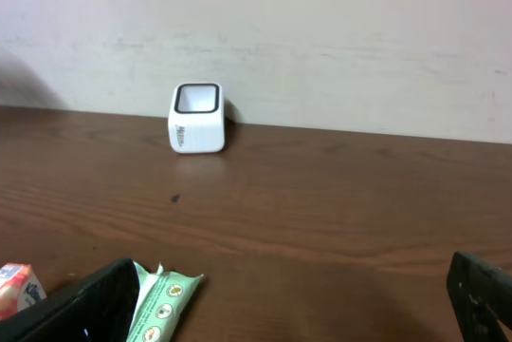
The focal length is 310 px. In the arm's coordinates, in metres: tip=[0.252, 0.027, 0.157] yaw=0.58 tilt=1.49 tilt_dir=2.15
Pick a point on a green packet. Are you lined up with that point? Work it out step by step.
Green packet: at (167, 288)
Where the gripper would land if it went straight down: below the image
Error right in the image ≈ -0.099 m
Error up in the image ≈ 0.106 m
Image right, in the arm's axes = (cos(yaw), sin(yaw)) = (cos(0.58), sin(0.58)) = (0.836, 0.548)
Image up, in the arm's axes = (-sin(yaw), cos(yaw)) = (-0.548, 0.836)
Move = error right × image right + error up × image up = -0.099 × (0.836, 0.548) + 0.106 × (-0.548, 0.836) = (-0.141, 0.034) m
Target = tip + move = (0.252, 0.027) + (-0.141, 0.034) = (0.111, 0.061) m
Distance to move = √((-0.141)² + 0.034²) = 0.145 m
Lined up (within 0.02 m)? 0.145 ≥ 0.02, so no
